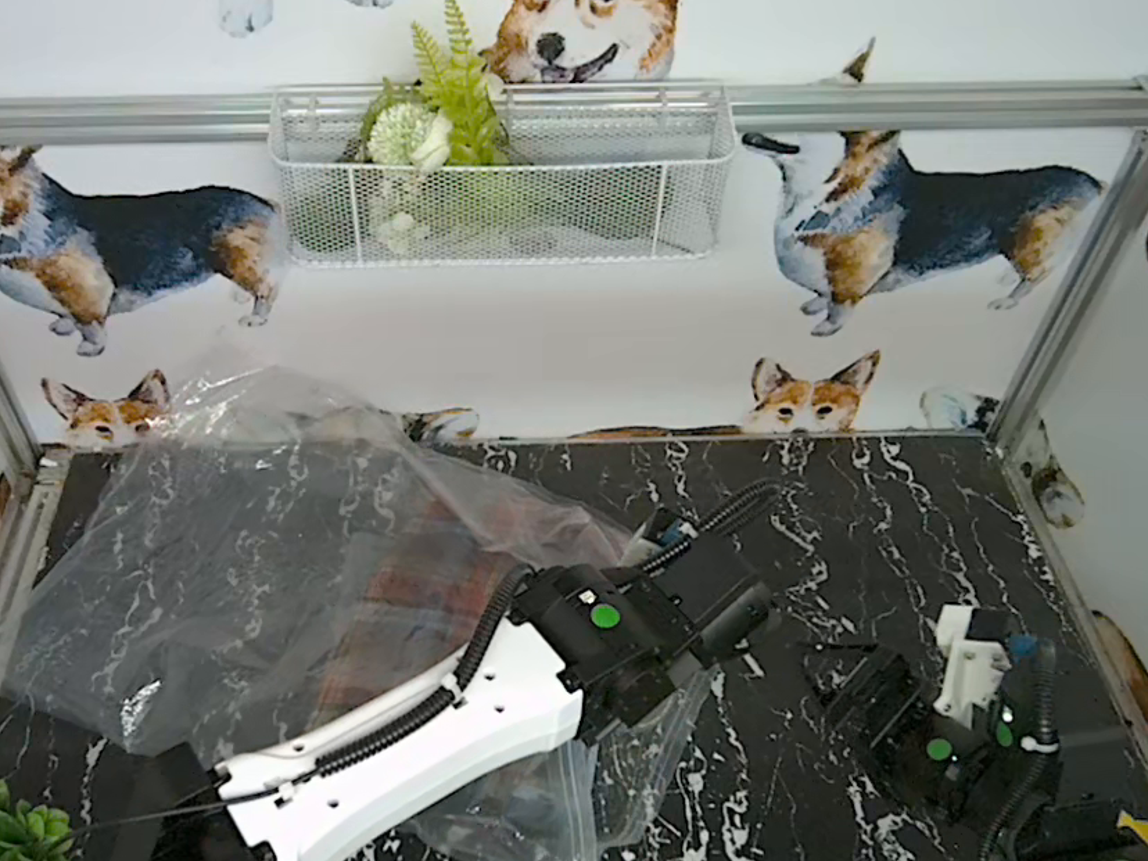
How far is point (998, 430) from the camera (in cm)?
126.4
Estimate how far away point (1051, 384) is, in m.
1.190
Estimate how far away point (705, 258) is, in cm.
94.1
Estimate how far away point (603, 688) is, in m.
0.534
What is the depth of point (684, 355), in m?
1.199
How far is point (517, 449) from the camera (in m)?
1.244
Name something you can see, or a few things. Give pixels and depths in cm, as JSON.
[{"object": "artificial fern with white flower", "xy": [427, 146], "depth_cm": 82.8}]
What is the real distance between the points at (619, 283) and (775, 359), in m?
0.225
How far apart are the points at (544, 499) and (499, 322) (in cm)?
22.2
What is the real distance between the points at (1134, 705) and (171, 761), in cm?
100.4
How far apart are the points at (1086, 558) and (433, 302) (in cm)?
78.4
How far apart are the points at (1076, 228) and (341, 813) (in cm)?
100.6
